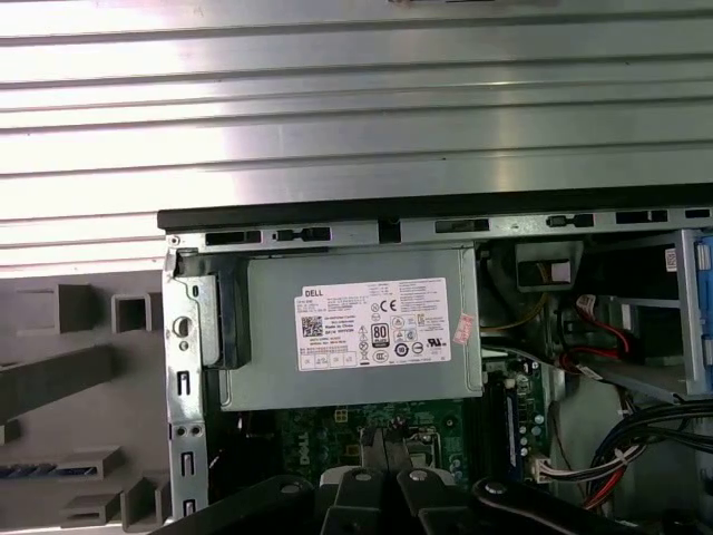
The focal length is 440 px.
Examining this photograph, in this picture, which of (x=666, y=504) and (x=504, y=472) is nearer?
(x=504, y=472)

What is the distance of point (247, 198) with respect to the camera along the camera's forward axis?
38.1 cm

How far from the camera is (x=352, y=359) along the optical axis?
22.3 cm

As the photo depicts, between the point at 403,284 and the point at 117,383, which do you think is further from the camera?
the point at 117,383

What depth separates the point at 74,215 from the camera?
379mm

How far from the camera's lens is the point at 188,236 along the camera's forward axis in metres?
0.21

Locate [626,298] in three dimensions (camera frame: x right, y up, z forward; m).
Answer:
(0.172, -0.016, 0.277)

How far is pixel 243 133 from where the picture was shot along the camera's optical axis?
383 millimetres

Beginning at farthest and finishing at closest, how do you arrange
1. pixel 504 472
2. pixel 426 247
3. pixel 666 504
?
1. pixel 666 504
2. pixel 504 472
3. pixel 426 247

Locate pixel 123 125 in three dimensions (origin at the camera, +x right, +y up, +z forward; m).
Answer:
(-0.202, 0.129, 0.381)

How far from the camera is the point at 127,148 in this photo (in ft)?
1.25

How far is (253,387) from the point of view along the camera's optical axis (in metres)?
0.22

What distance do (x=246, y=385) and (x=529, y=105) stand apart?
33.7cm

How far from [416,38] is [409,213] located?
0.25 metres

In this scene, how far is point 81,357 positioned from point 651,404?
16.66 inches

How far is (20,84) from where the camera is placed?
381mm

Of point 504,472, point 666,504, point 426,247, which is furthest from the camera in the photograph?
point 666,504

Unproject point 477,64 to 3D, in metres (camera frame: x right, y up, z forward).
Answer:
(0.108, 0.185, 0.388)

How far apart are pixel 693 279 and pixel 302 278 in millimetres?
198

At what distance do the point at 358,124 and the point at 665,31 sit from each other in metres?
0.29

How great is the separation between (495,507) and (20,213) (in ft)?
1.44

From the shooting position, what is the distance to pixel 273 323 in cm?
22.2

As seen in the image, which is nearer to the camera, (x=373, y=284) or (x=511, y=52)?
(x=373, y=284)
